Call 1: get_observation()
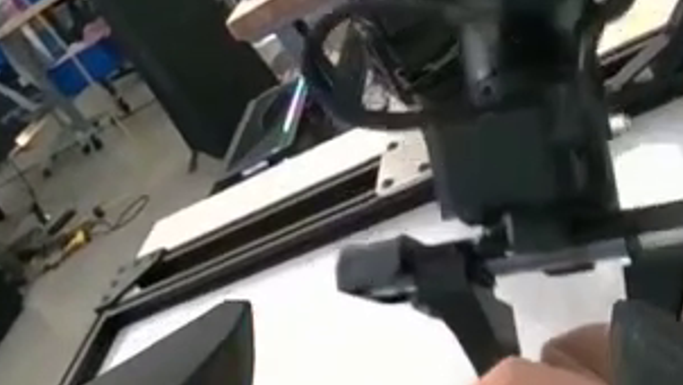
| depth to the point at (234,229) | 66.1 centimeters. |
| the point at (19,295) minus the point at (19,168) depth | -97.6 centimeters. |
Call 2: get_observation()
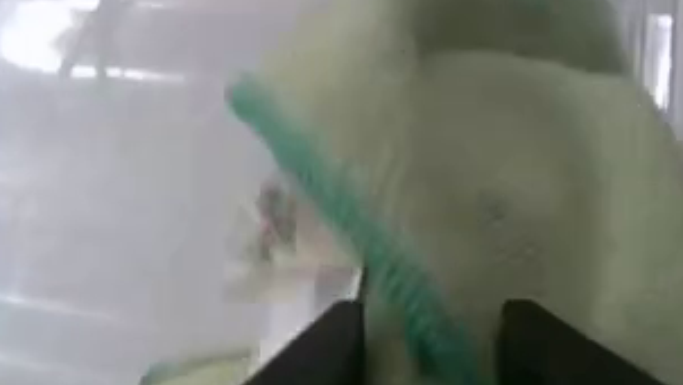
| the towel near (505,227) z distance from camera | 11.4 centimeters. |
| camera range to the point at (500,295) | 10.6 centimeters. |
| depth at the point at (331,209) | 10.8 centimeters. |
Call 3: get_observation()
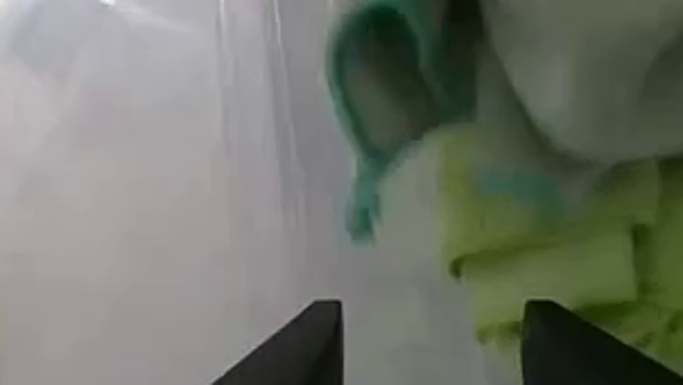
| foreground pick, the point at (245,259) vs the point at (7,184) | The point at (245,259). |
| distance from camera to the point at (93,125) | 34.8 centimeters. |
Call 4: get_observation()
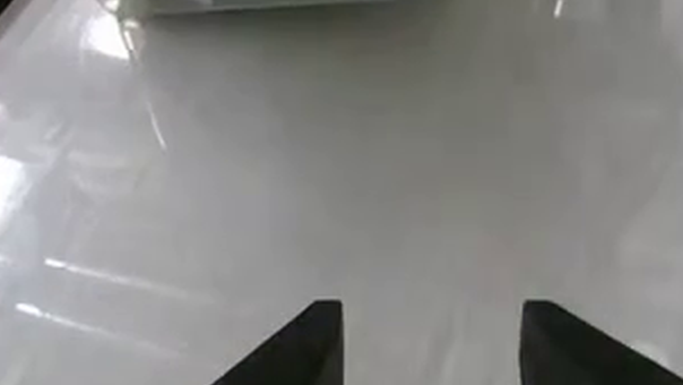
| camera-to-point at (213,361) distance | 29.5 centimeters. |
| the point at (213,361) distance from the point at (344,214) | 8.3 centimeters. |
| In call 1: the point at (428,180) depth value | 53.4 centimeters. |
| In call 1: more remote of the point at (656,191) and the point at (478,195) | The point at (656,191). |
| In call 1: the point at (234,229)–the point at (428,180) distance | 20.8 centimeters. |
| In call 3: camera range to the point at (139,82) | 34.8 centimeters. |
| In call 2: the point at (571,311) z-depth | 10.9 centimeters. |
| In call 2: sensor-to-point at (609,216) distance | 12.0 centimeters. |
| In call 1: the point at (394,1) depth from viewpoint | 27.6 centimeters. |
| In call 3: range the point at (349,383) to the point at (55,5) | 24.4 centimeters. |
